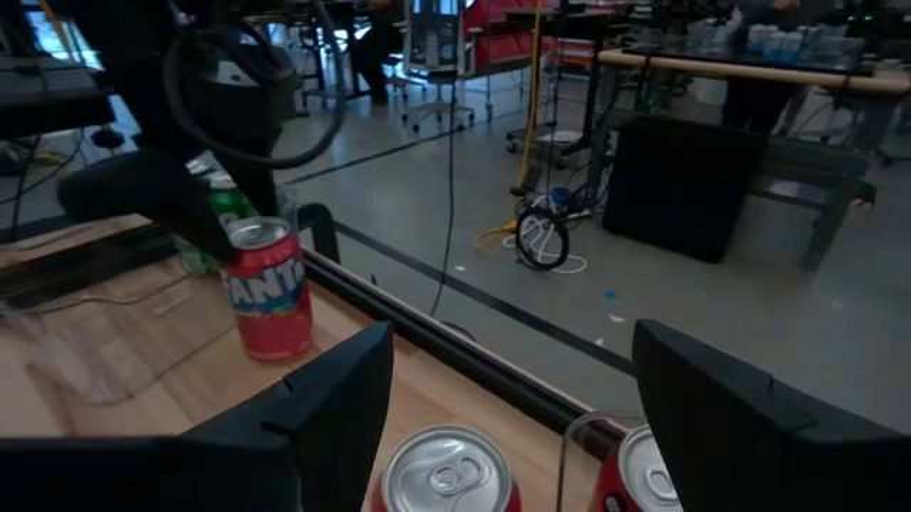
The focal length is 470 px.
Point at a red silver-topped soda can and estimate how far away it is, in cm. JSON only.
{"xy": [447, 475], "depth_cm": 19.6}
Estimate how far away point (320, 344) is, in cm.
44.6
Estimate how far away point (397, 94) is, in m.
5.09
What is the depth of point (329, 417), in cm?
6.9
